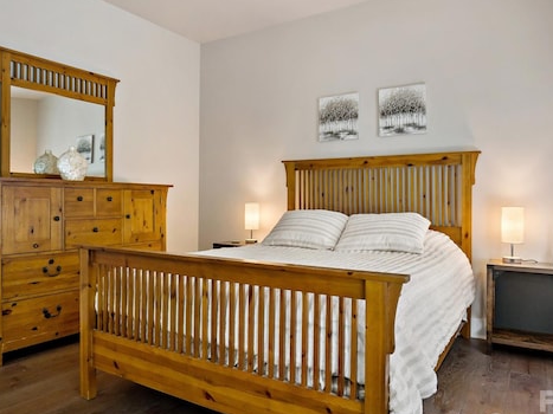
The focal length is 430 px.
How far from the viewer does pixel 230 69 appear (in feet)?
15.4

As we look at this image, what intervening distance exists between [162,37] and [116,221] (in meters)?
2.14

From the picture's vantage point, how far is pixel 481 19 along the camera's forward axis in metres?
3.32

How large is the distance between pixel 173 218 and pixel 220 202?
0.54 metres

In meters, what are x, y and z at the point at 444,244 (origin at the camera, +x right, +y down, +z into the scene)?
(1.22, 0.27, 3.06)

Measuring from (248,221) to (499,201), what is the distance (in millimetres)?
2249

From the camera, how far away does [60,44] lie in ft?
11.7

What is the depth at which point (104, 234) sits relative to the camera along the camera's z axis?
3.38 meters

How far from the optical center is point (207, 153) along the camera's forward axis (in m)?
4.86

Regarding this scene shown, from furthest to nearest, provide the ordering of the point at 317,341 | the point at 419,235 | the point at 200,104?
the point at 200,104 > the point at 419,235 > the point at 317,341

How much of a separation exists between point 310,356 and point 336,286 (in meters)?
0.31

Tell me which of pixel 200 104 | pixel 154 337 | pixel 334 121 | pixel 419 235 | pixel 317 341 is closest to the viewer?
pixel 317 341

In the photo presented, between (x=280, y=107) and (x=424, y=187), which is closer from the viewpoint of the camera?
(x=424, y=187)

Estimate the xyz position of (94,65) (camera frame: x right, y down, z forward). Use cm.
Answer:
(-162, -126, 381)

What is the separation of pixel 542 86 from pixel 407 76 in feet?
3.33

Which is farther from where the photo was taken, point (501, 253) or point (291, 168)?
point (291, 168)

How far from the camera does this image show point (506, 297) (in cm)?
320

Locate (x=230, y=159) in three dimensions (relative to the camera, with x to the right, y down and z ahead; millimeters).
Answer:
(-508, -527, 4697)

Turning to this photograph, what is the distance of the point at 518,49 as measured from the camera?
3.17 meters

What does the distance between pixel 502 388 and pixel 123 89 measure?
3852mm

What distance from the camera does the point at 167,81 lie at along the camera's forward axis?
4.54m

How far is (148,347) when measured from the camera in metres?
2.02

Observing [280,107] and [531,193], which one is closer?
[531,193]
